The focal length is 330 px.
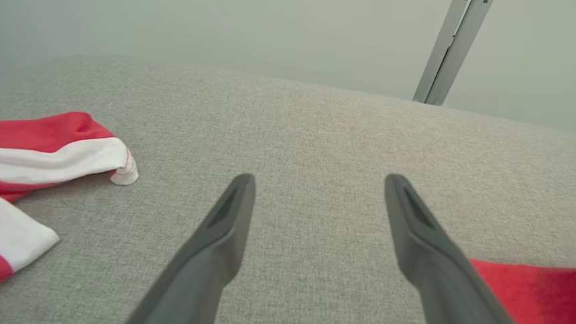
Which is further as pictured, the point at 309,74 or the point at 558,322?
the point at 309,74

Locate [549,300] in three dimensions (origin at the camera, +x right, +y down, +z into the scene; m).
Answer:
(0.157, 0.083, 0.183)

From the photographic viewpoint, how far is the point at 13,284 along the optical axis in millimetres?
170

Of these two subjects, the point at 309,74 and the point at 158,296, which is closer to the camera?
the point at 158,296

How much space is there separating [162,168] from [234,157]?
5.4 cm

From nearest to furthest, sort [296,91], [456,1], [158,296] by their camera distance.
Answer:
[158,296], [296,91], [456,1]

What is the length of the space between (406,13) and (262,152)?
51.8 centimetres

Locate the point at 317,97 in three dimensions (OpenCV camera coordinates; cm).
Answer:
(3.5, -7.7, 38.8)

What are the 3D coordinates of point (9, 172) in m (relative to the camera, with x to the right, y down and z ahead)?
(-0.170, 0.006, 0.202)

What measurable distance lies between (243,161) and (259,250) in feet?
0.281

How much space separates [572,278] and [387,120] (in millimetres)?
219

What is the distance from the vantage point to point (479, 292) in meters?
0.061

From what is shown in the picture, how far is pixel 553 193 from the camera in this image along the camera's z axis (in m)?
0.290

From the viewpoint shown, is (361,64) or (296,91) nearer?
(296,91)

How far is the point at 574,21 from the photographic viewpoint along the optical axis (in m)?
0.605

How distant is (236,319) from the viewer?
0.560 feet

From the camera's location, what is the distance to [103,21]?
676mm

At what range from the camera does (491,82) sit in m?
0.696

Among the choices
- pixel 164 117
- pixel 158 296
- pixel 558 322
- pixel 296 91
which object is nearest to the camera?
pixel 158 296

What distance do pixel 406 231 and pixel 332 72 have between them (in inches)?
26.43

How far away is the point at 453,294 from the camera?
0.205 feet

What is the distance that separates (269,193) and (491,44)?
0.650 m

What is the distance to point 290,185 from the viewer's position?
0.249 meters
